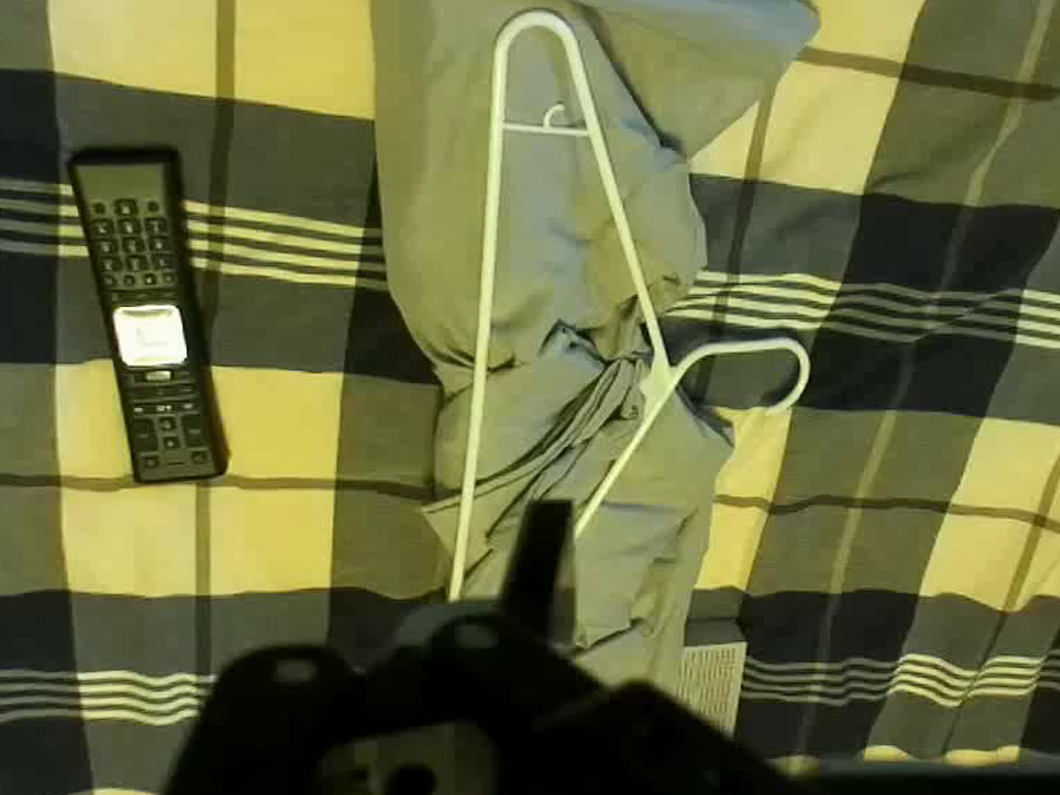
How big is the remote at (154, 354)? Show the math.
True size ≈ 19.0 cm
Edges: (120, 151), (175, 478)
Size in pixels = √((175 - 120)² + (478 - 151)²) = 332 px
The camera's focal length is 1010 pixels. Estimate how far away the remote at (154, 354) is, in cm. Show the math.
Distance from the camera = focal length · true size / size in pixels = 1010 · 19.0 / 332 = 57.8 cm
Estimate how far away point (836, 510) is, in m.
0.740
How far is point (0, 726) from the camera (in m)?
0.658
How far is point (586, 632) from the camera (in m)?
0.684
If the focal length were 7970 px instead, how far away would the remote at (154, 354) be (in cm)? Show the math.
Distance from the camera = focal length · true size / size in pixels = 7970 · 19.0 / 332 = 456.1 cm
